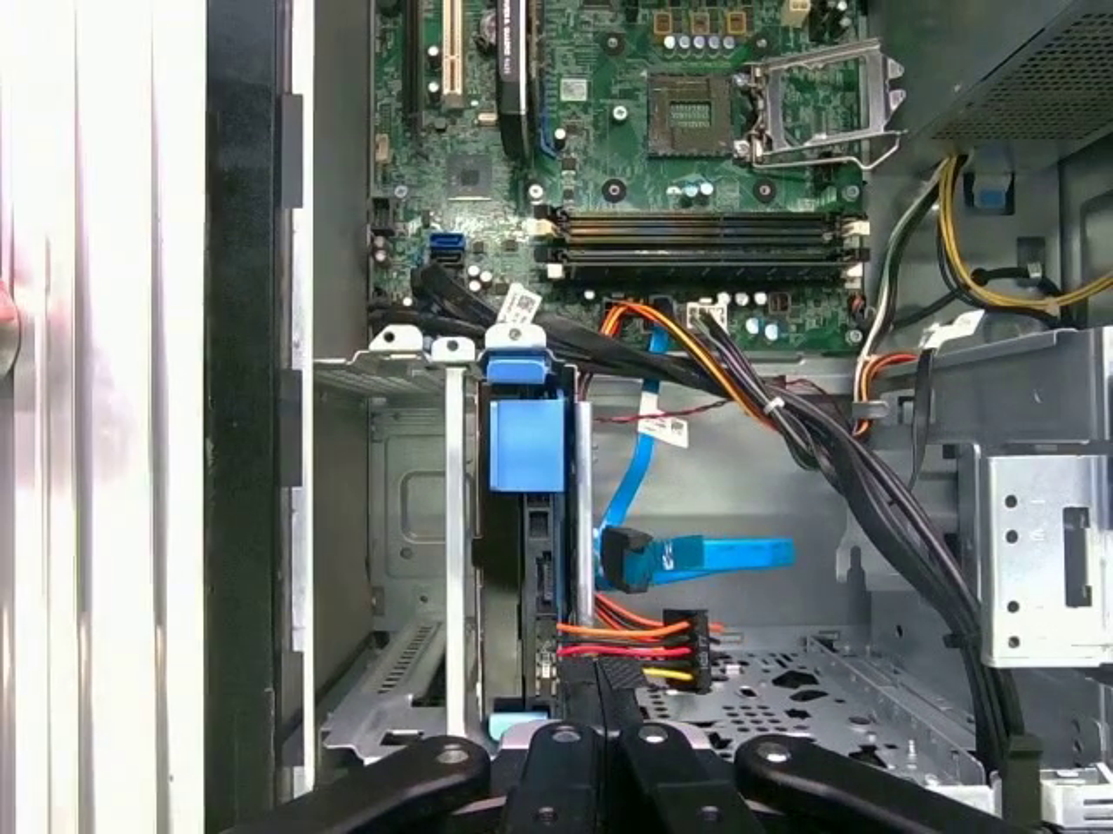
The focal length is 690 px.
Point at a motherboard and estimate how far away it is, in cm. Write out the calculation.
Location: (588, 152)
Edge pixels: (373, 176), (861, 176)
Size in pixels = 861 − 373 = 488 px
Actual size ≈ 24.1 cm
Depth = focal length × actual size / size in pixels = 690 × 24.1 / 488 = 34.1 cm
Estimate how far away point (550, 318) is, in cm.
27.1
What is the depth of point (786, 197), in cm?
34.1
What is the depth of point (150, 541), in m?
0.35
